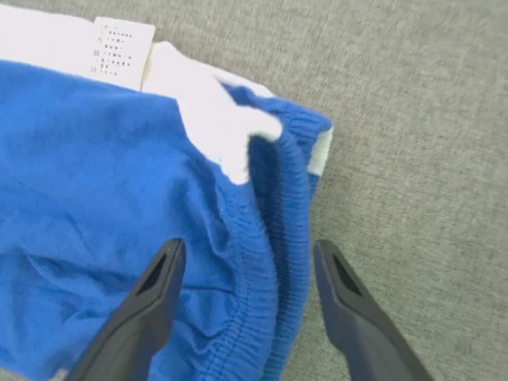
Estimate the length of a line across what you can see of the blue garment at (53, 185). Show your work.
Actual size ≈ 12.0 cm
Edge pixels: (19, 373), (74, 76)
Size in the image = √((74 − 19)² + (373 − 76)²) = 302 px
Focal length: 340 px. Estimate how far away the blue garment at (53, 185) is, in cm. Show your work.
Depth = focal length × actual size ÷ size in the image = 340 × 12.0 ÷ 302 = 13.5 cm
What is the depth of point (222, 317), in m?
0.116
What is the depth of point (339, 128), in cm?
14.0
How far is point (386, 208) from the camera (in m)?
0.136
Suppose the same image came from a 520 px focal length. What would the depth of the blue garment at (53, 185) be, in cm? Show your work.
Depth = focal length × actual size ÷ size in the image = 520 × 12.0 ÷ 302 = 20.7 cm
